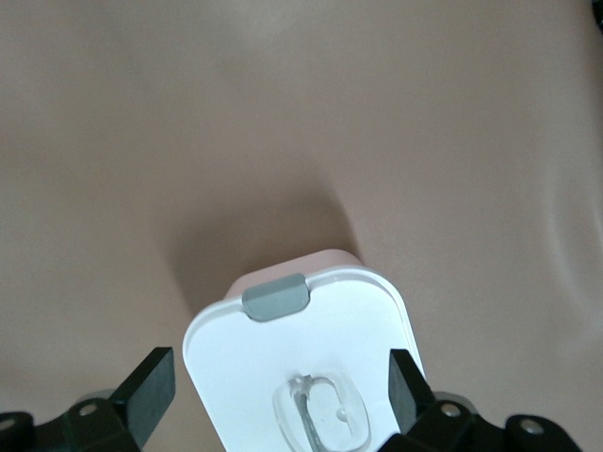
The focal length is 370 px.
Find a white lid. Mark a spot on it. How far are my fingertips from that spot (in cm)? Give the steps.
Where the fingertips would meet: pixel (281, 368), depth ≈ 16.4 cm
White lid: pixel (250, 367), depth ≈ 37.7 cm
Ahead = object depth − fingertip depth = 37.7 − 16.4 = 21.3 cm
Right of the fingertips ≈ -4.6 cm
Down from the fingertips ≈ 8.1 cm
Distance = √(ahead² + right² + down²) = √(21.3² + (-4.6)² + 8.1²) = 23.2 cm
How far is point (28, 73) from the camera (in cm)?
43.1
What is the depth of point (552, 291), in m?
0.528
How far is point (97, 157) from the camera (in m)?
0.459
